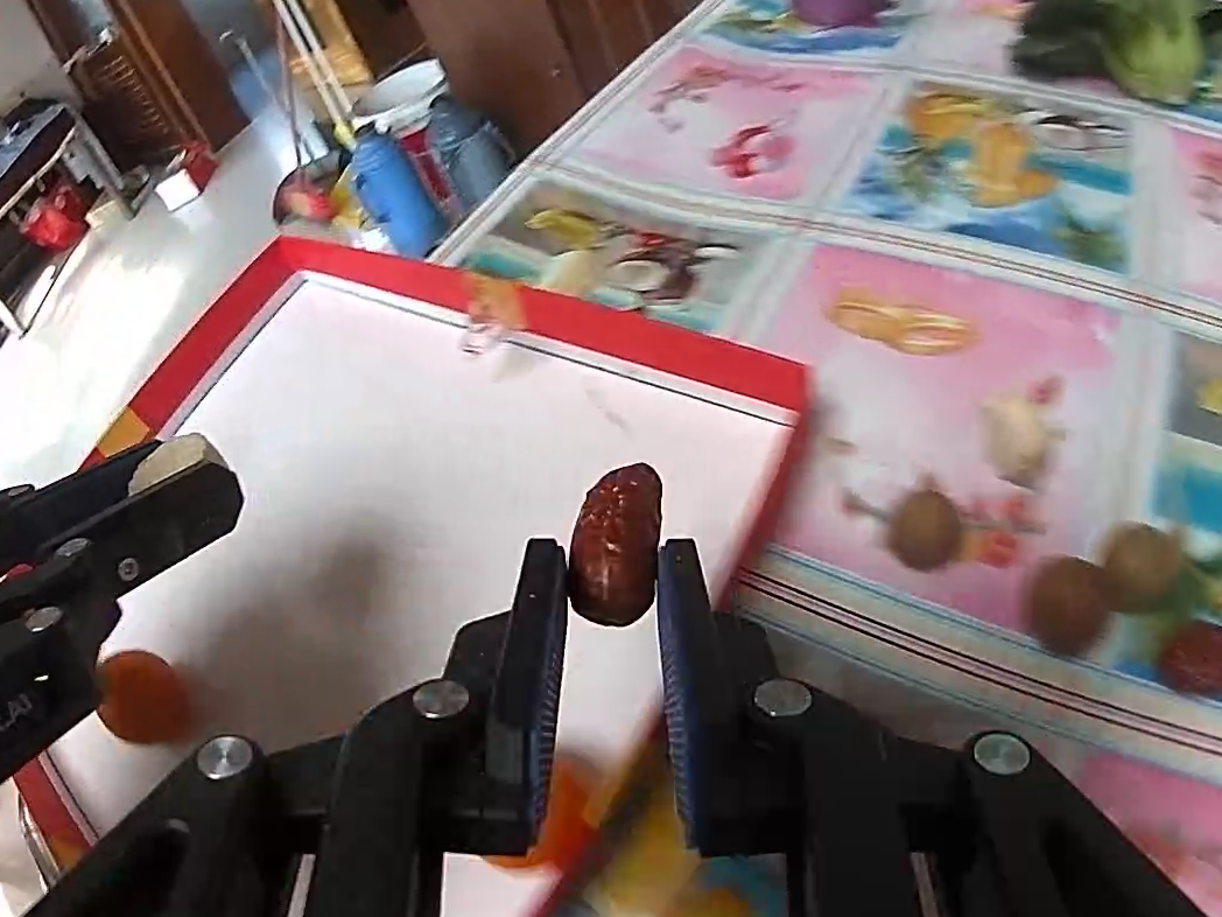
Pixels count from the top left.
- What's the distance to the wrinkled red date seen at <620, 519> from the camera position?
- Roughly 4.9 inches
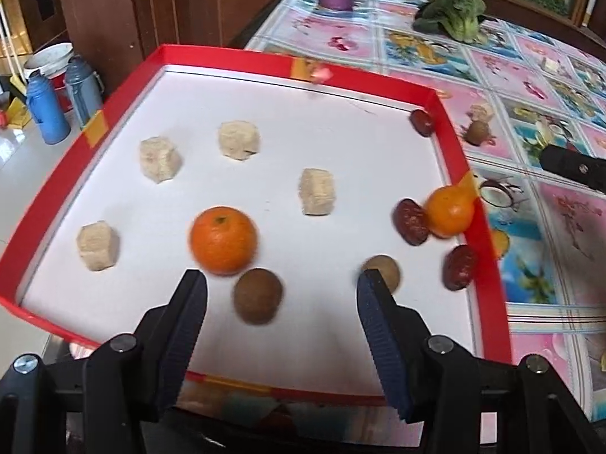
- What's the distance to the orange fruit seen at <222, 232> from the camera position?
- Roughly 6.1 inches
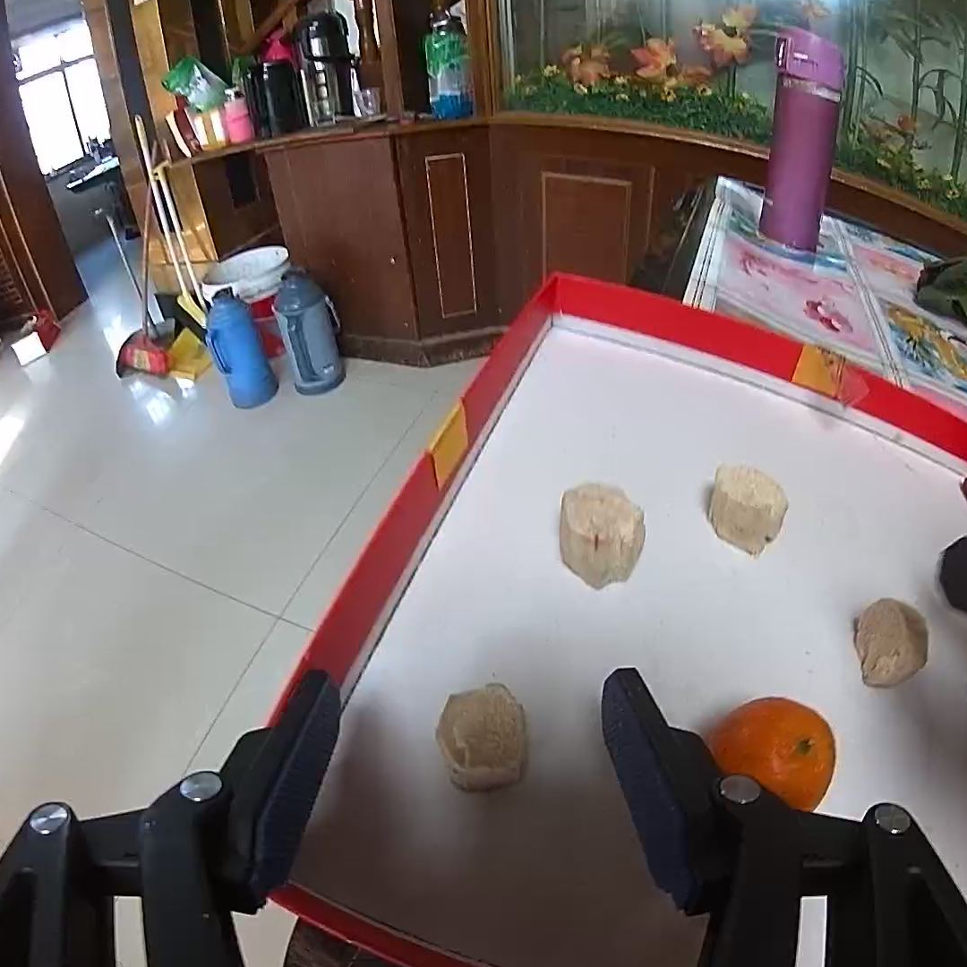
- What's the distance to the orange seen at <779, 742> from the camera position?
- Roughly 4.0 inches
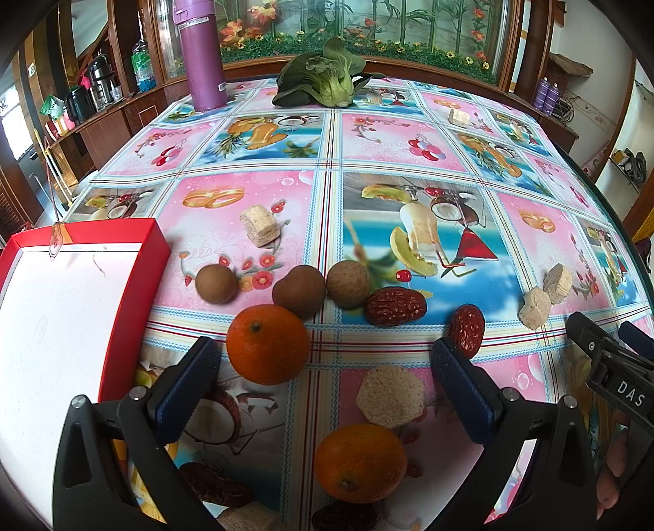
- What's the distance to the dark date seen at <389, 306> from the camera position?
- Roughly 4.4 inches
